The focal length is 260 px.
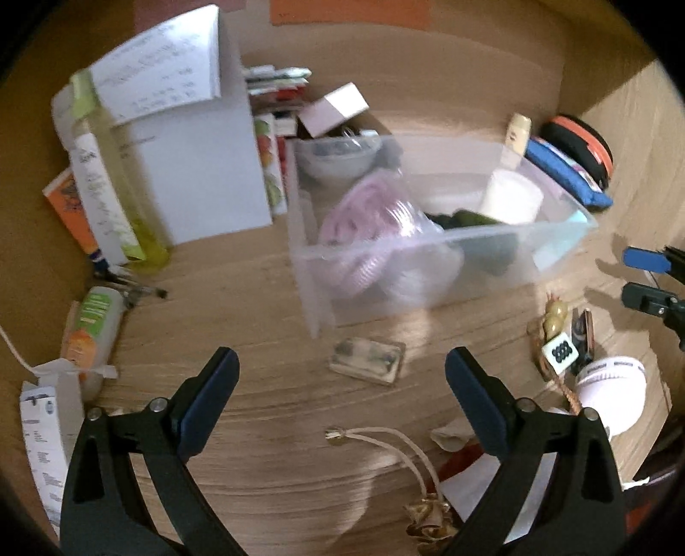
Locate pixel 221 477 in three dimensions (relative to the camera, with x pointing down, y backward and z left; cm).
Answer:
(11.7, -10.7, 7.0)

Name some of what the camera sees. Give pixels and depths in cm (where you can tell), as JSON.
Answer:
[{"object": "yellow bottle", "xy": [111, 188]}, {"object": "small flat packet", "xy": [368, 362], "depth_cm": 15.0}, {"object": "clear plastic bin", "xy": [317, 300]}, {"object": "white cord", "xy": [385, 445]}, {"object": "bagged pink rope", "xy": [368, 223]}, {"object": "white roll", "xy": [610, 385]}]

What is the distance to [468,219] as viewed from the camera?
0.618 feet

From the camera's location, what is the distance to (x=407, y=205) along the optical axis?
0.152 metres

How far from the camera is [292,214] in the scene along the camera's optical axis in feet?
0.446

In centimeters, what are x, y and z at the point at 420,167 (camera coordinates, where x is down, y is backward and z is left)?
(-11.9, -26.0, -8.5)

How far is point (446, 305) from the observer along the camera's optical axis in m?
0.187

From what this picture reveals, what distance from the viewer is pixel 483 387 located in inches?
2.89

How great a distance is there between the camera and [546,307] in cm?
17.8

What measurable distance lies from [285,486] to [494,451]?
0.112m

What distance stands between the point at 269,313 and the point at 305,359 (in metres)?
0.047

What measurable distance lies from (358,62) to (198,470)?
430 millimetres

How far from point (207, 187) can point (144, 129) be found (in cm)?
8.9

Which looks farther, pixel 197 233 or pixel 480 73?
pixel 480 73

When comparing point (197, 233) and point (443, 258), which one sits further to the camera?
point (197, 233)

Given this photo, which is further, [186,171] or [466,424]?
[186,171]

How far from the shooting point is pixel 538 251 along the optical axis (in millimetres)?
157

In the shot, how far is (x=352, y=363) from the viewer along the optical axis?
0.151 meters
